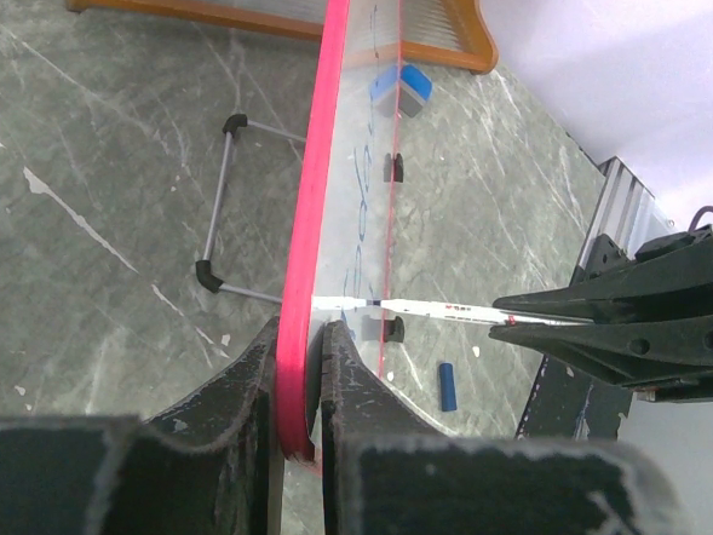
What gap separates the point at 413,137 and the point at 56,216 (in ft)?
1.196

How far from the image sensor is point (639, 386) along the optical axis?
0.297 metres

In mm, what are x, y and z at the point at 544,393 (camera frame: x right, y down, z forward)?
(184, 124, 520)

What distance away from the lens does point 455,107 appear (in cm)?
63.4

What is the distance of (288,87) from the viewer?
49.1 cm

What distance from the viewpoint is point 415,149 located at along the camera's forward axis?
22.06 inches

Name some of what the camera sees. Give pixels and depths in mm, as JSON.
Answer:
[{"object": "blue marker cap", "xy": [447, 386], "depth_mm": 451}]

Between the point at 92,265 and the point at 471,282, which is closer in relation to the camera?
the point at 92,265

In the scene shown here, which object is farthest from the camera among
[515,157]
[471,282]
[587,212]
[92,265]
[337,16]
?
[587,212]

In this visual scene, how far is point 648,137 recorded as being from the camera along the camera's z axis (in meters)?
0.773

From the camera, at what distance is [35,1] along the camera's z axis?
380 mm

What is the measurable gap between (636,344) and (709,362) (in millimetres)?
35

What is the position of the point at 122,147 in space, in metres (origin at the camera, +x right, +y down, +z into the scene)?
(-0.172, -0.088, 0.374)

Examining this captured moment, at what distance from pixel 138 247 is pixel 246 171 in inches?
4.56

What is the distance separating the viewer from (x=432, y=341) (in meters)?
0.469

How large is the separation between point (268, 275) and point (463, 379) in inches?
7.93

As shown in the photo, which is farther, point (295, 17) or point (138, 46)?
point (295, 17)

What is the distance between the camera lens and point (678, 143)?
75.8cm
